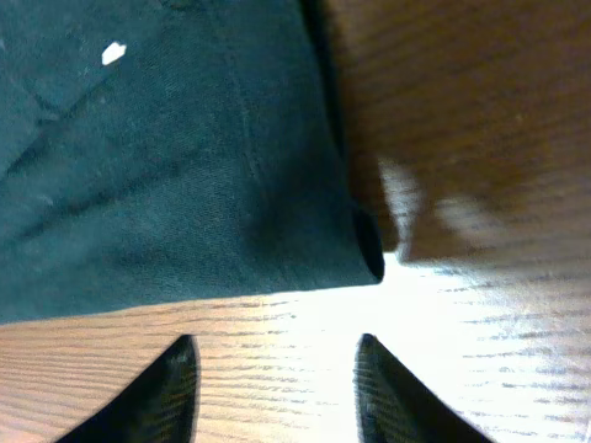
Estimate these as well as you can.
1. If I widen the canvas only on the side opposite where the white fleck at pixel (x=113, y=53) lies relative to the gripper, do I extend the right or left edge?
right
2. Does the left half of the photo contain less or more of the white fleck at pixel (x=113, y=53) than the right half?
more
